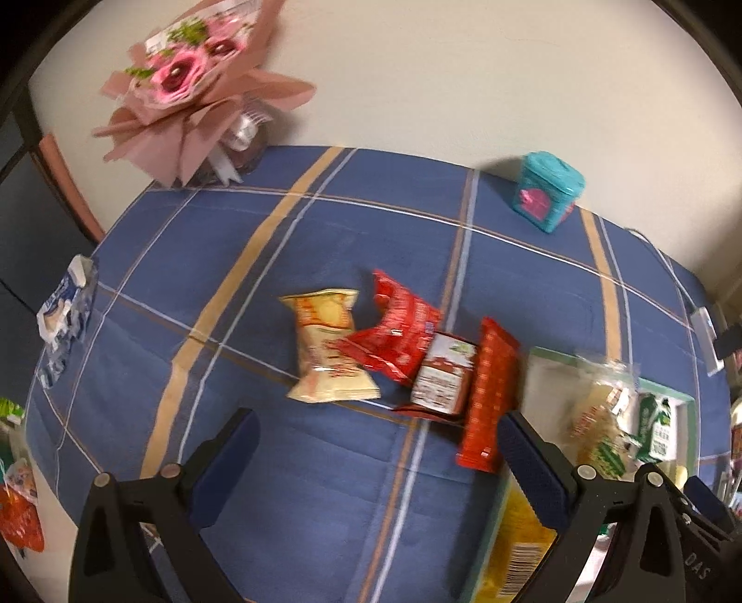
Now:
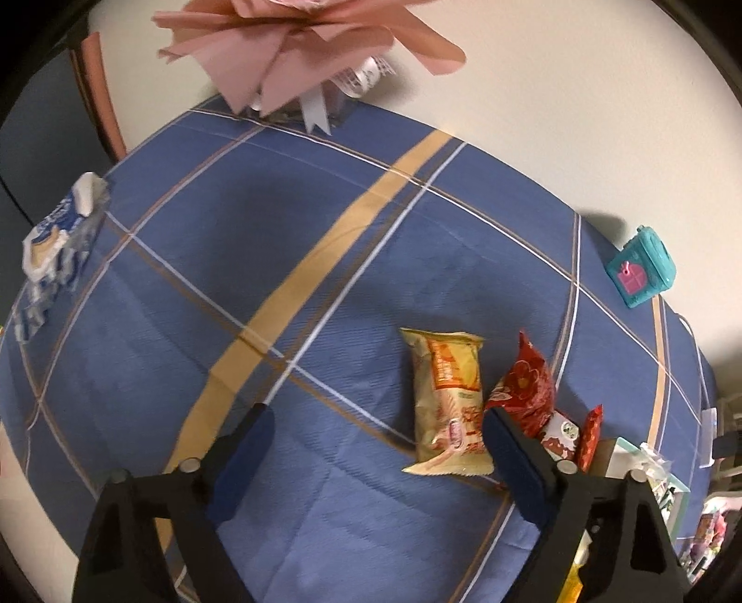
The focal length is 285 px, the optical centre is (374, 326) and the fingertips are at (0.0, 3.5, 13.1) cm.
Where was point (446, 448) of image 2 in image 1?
[309, 370]
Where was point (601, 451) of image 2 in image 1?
[520, 366]
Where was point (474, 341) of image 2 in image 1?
[340, 293]
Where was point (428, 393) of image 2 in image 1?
[298, 335]
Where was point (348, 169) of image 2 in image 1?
[255, 204]
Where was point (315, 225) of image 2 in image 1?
[233, 250]
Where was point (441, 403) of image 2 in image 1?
[302, 338]
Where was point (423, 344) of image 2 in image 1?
[292, 303]
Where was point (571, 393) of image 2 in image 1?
[469, 318]
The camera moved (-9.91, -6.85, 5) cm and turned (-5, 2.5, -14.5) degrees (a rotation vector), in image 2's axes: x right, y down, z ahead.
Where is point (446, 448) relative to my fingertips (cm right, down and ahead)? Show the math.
In image 1: (309, 370)
Lens distortion: small
Without the rotation = (309, 370) rotated by (5, -2.5, 14.5) degrees = (291, 326)
Parallax in x = 291 - 446 = -155 px
Pixels from centre = 291 - 374 = -83 px
Depth = (focal length · move right - pixels from centre · move ahead) / parallax = (285 · (-9.91) - (-83) · 5) / (-155) = (-2824.35 - (-415)) / (-155) = -2409.35 / (-155) = 15.5 cm
Right of the camera ≈ 4.3 cm
Down from the camera ≈ 7.3 cm
Offset = (right, down, depth) - fingertips = (4.3, 7.3, 15.5) - (0.0, 3.5, 13.1) = (4.3, 3.8, 2.4) cm
If I closed now, would that point be between the fingertips? no
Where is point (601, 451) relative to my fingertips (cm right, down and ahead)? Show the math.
In image 1: (520, 366)
Lens distortion: too large to triangulate
Estimated depth ≈ 17.8 cm
Right of the camera ≈ 20.6 cm
Down from the camera ≈ 11.4 cm
Offset = (right, down, depth) - fingertips = (20.6, 11.4, 17.8) - (0.0, 3.5, 13.1) = (20.6, 7.9, 4.7) cm
If I closed now, would that point be between the fingertips? no
